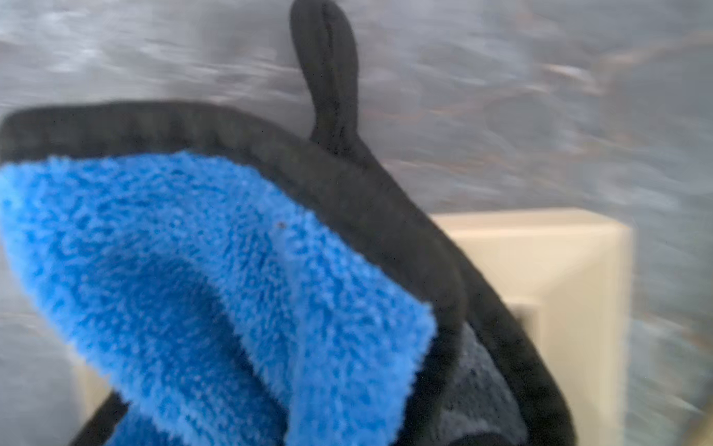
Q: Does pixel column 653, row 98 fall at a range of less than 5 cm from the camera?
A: nope
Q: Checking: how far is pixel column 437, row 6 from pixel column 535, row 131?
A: 4.2 cm
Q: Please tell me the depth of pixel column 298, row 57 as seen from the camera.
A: 10.2 cm
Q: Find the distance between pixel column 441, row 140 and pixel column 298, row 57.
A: 4.8 cm
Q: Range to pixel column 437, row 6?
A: 10.0 cm
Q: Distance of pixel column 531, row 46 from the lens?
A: 10.1 cm
